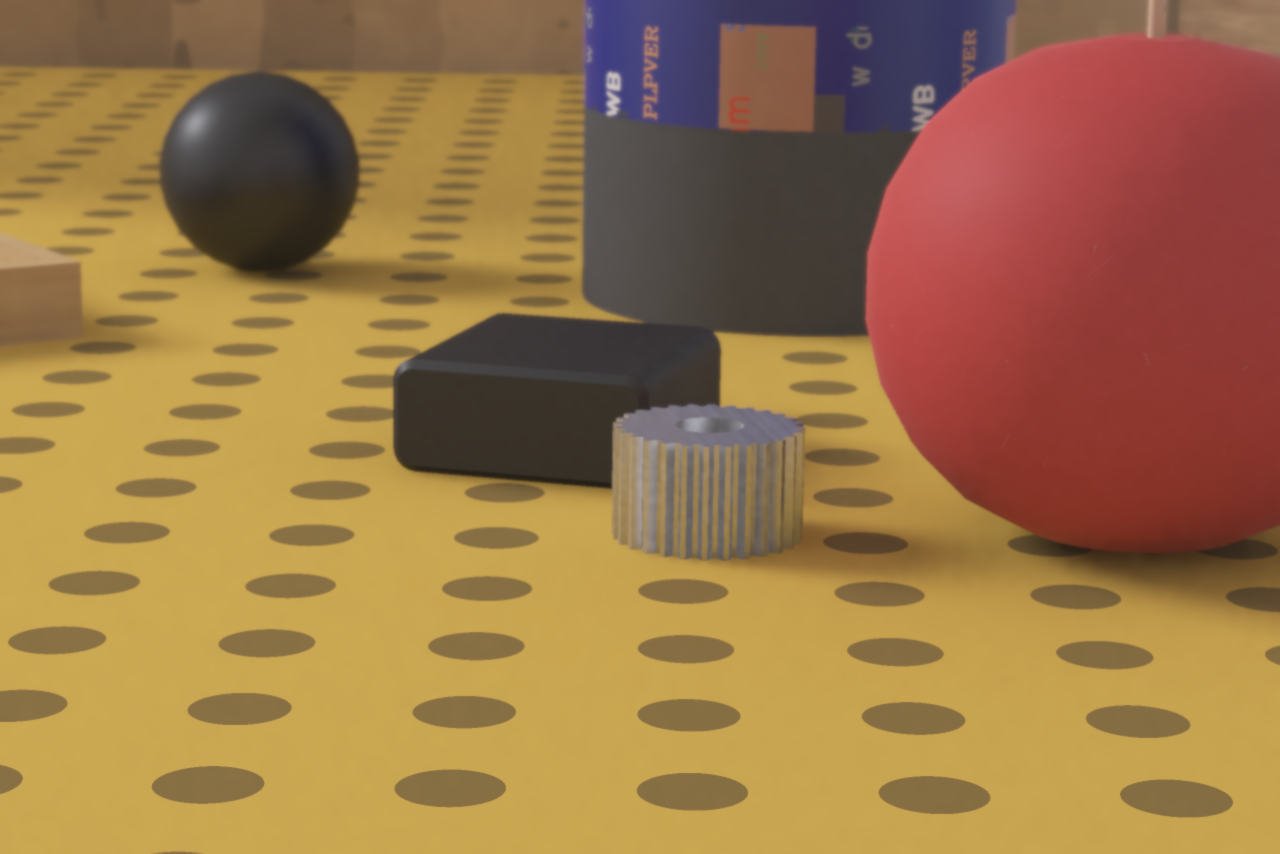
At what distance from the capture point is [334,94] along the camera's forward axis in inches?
38.32

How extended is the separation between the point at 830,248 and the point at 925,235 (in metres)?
0.17

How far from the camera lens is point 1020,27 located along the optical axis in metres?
1.03

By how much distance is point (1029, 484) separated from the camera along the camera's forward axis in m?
0.42

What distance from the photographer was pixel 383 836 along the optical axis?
0.32 m

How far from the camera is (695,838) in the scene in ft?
1.06

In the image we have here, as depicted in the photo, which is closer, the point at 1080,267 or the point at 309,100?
the point at 1080,267

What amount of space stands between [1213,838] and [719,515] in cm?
12.1

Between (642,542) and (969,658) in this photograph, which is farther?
(642,542)

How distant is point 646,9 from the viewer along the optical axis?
0.59 meters

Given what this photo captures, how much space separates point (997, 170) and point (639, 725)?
100mm

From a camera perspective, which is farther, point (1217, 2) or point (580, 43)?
point (1217, 2)

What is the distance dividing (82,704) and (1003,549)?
14.2cm

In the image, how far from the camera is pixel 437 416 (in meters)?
0.47

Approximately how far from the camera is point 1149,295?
398mm

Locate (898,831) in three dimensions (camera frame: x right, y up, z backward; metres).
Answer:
(0.028, -0.043, -0.325)

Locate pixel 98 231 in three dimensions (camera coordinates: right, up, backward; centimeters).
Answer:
(-12.6, 4.5, -70.3)
